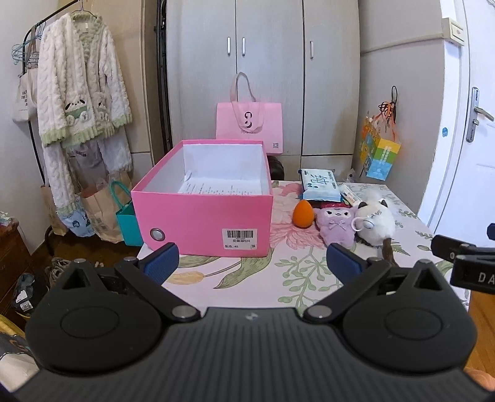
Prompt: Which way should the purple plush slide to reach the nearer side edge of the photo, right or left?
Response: right

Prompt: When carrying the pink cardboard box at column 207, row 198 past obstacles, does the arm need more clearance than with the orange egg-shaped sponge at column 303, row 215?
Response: yes

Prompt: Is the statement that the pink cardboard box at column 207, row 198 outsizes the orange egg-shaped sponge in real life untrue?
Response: no

